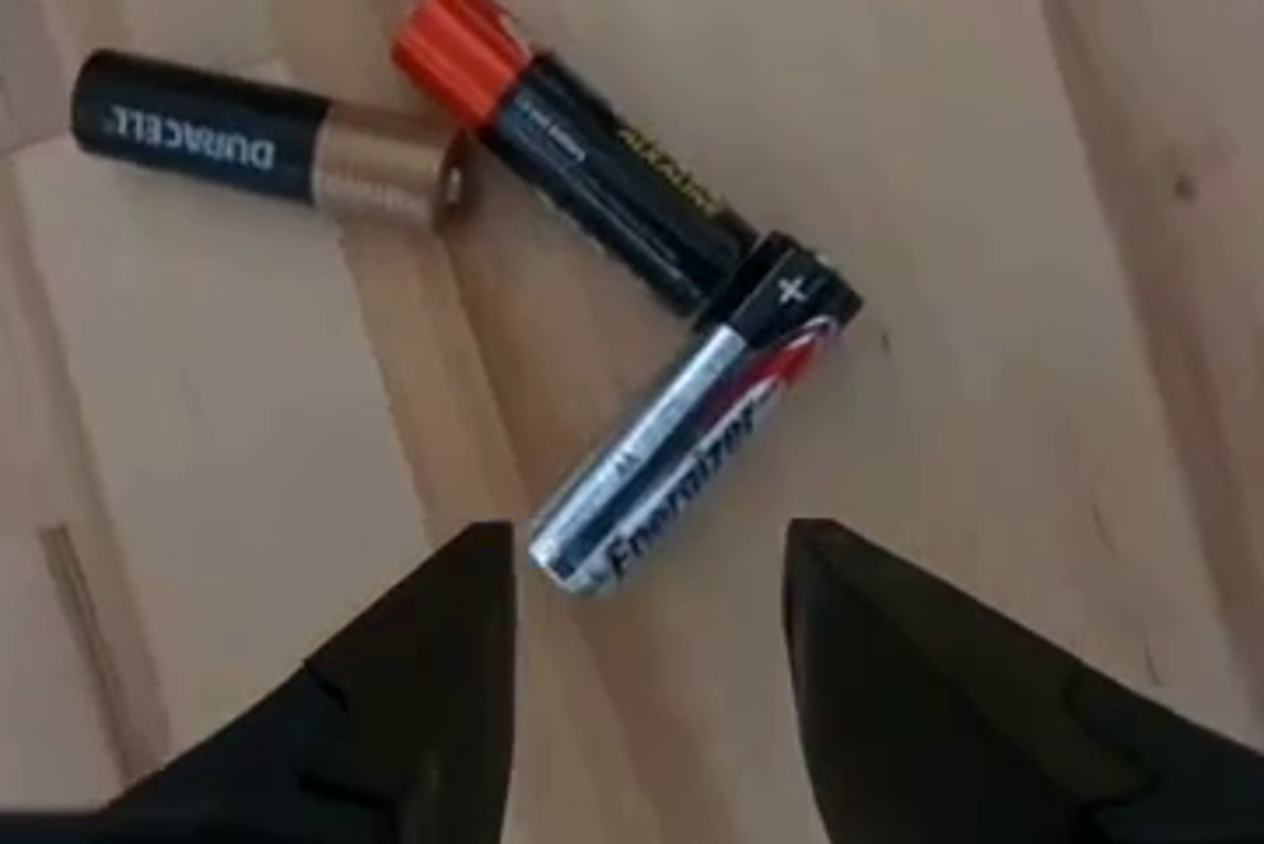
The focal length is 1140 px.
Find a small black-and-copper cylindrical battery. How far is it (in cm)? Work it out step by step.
Pixel: (285, 141)
Opposite edges: (75, 97), (461, 185)
Size in the image = √((461 − 75)² + (185 − 97)²) = 396 px
Real size ≈ 4.9 cm
Depth = focal length × real size / size in the image = 1140 × 4.9 / 396 = 14.1 cm
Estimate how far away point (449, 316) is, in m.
0.15
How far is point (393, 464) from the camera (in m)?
0.15
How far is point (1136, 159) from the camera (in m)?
0.14
